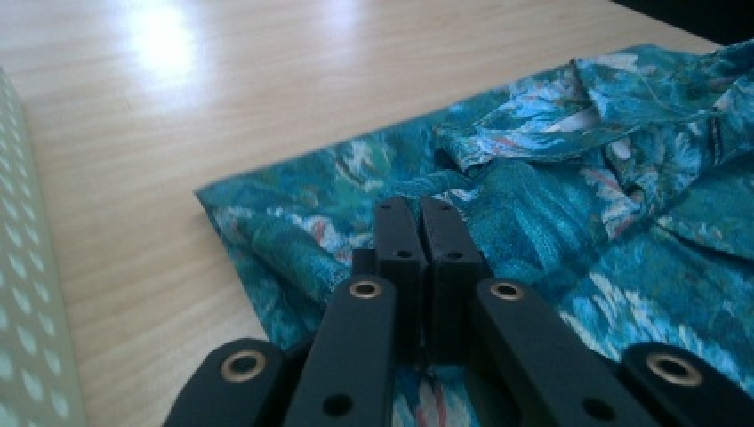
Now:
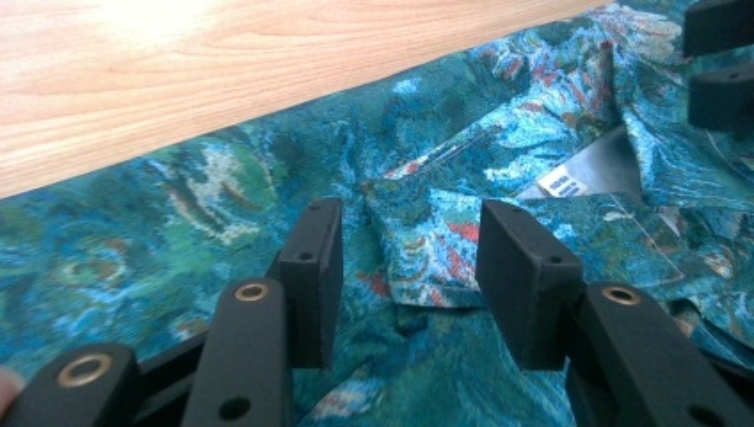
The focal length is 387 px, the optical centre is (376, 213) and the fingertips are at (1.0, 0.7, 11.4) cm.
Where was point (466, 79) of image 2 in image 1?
[493, 103]
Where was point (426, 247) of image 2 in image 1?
[478, 143]
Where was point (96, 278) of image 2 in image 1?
[306, 206]
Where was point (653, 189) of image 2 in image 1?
[608, 121]
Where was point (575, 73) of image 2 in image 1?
[557, 81]
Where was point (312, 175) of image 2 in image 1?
[409, 154]
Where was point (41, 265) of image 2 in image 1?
[281, 197]
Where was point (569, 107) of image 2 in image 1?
[556, 96]
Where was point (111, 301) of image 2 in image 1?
[315, 216]
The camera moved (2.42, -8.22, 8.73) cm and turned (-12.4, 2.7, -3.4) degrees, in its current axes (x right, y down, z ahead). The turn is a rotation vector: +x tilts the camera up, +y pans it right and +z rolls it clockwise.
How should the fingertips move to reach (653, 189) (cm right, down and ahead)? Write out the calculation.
Same point in image 1: (608, 121)
Lens distortion: small
Without the rotation = (608, 121) rotated by (12.4, -2.7, 3.4) degrees = (608, 45)
Disparity in y = 45 − 189 = -144 px
Pixels from centre = 45 − 213 = -168 px
Depth = (focal length × move down − pixels from centre × move ahead) ÷ disparity = (387 × (-8.22) − (-168) × 8.73) ÷ (-144) = (-3181.14 − (-1466.64)) ÷ (-144) = -1714.5 ÷ (-144) = 11.9 cm
Right of the camera = (x − centre x) × depth ÷ focal length = (653 − 376) × 11.9 ÷ 387 = 8.5 cm
Down from the camera = (y − centre y) × depth ÷ focal length = (189 − 213) × 11.9 ÷ 387 = -0.7 cm
From the fingertips = (right, down, depth) − fingertips = (8.5, -0.7, 11.9) − (1.0, 0.7, 11.4) = (7.5, -1.4, 0.5) cm
Is that point where the fingertips would close? no
